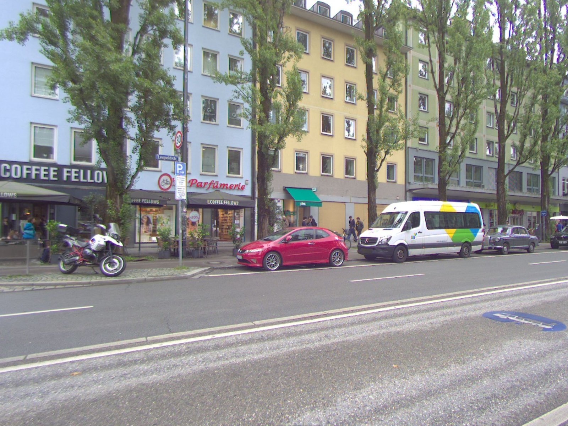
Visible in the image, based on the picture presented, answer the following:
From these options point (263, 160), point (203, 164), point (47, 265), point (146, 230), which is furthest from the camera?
point (146, 230)

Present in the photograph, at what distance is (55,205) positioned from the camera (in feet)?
61.0

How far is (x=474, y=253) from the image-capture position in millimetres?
16612

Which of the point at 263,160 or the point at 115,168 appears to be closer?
the point at 115,168

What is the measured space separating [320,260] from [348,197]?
46.2 feet

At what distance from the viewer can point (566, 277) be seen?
8181 millimetres

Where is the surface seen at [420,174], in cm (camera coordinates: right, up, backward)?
(1242, 340, -3121)

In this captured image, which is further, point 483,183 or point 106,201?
point 483,183

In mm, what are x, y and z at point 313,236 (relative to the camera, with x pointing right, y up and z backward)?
(1056, -810, -12492)

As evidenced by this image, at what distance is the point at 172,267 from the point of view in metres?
10.9

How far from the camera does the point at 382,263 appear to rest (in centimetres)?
1267

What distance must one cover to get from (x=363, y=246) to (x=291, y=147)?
40.7 ft

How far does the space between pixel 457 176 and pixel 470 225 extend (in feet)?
63.0

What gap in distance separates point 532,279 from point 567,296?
199cm

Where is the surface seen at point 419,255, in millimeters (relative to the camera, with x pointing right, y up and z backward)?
(6348, -1900, -16072)

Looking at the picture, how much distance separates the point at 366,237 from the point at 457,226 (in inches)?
195

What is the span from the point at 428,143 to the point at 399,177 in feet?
16.0

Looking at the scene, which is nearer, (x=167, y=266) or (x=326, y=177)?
(x=167, y=266)

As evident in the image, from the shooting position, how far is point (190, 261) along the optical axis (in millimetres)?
12723

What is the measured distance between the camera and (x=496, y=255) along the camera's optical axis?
15.5 metres

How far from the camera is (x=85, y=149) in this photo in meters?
19.2

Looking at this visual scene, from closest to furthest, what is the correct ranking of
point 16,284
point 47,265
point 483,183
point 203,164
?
point 16,284
point 47,265
point 203,164
point 483,183

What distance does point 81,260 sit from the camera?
32.8ft
